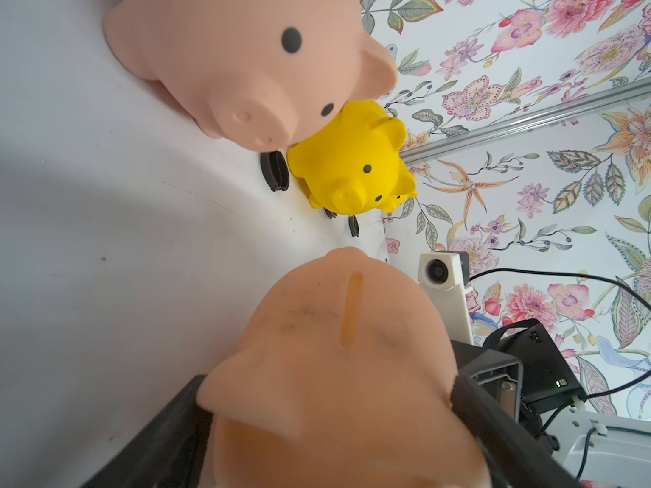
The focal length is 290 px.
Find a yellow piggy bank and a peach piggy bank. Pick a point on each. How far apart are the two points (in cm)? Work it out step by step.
Yellow piggy bank: at (347, 166), depth ≈ 24.2 cm
Peach piggy bank: at (262, 55), depth ≈ 9.9 cm
Gap across the image ≈ 3.7 cm
Depth gap = 24.2 - 9.9 = 14.3 cm
Straight-line distance = sqrt(gap across the image^2 + depth gap^2) = sqrt(3.7^2 + 14.3^2) = 14.8 cm
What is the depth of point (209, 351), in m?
0.136
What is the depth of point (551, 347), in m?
0.256
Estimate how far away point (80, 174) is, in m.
0.098
